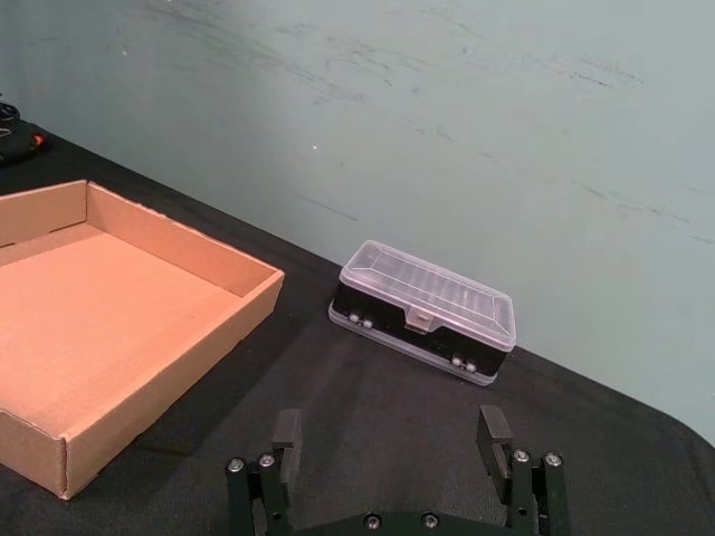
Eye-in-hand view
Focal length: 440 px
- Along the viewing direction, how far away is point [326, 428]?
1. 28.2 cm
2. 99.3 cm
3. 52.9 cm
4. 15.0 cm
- 1
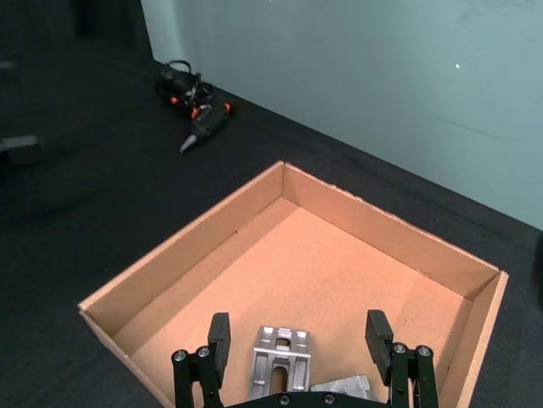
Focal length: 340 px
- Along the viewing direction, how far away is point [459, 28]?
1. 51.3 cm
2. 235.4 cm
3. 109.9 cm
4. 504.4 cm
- 1
